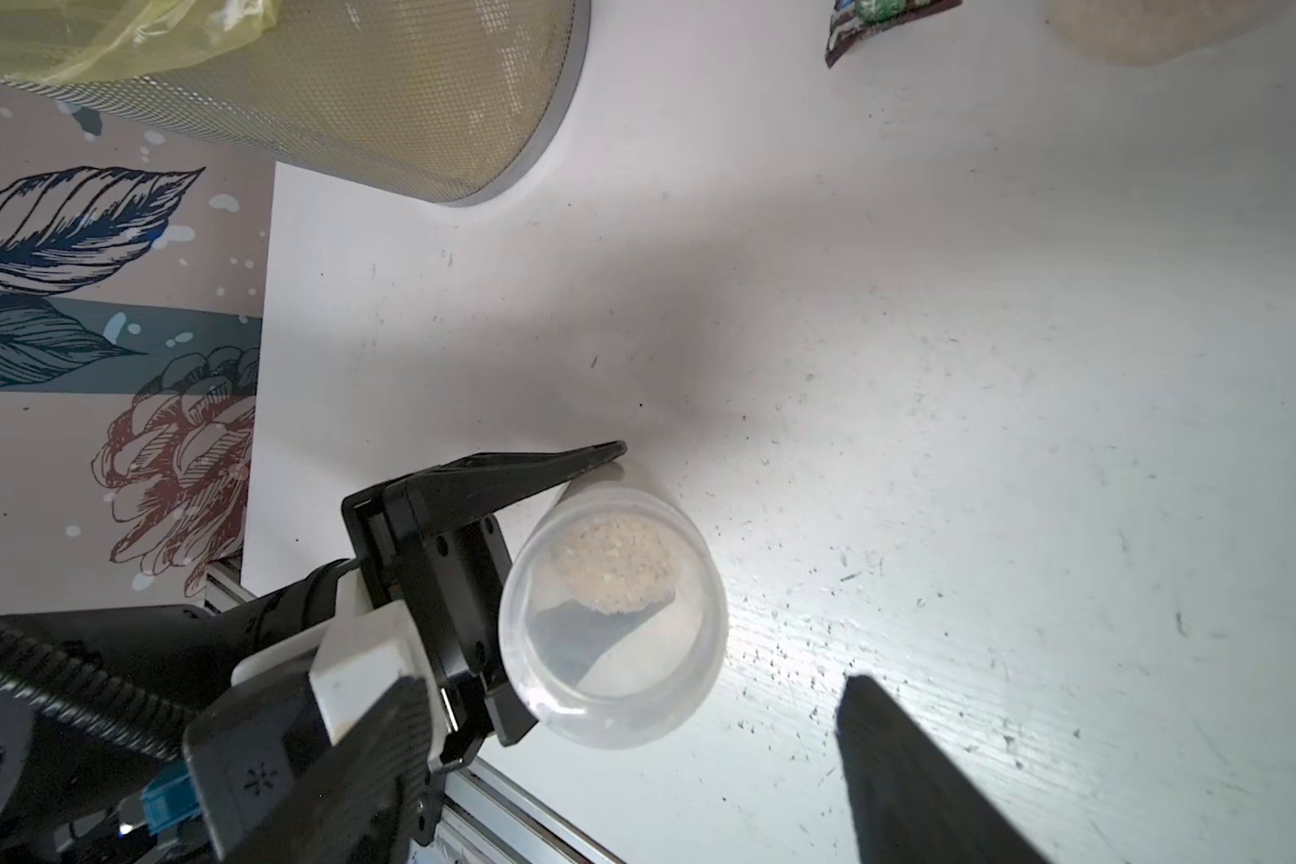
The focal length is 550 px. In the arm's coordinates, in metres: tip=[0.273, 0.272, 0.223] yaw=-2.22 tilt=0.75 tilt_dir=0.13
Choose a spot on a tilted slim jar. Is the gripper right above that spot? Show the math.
Tilted slim jar: pixel (614, 622)
Going straight down, the gripper lands at: (867, 521)
Gap right in the picture ≈ -0.029 m
Gap up in the picture ≈ -0.002 m
Picture right, in the arm's axes = (cos(yaw), sin(yaw)) = (cos(-2.22), sin(-2.22)) = (-0.605, -0.797)
Picture up, in the arm's axes = (-sin(yaw), cos(yaw)) = (0.797, -0.605)
Move = gap right × picture right + gap up × picture up = -0.029 × (-0.605, -0.797) + (-0.002) × (0.797, -0.605) = (0.016, 0.024) m
Goal = tip + move = (0.273, 0.272) + (0.016, 0.024) = (0.289, 0.296) m
Distance to move = √(0.016² + 0.024²) = 0.029 m
Lined up (within 0.02 m)? 0.029 ≥ 0.02, so no
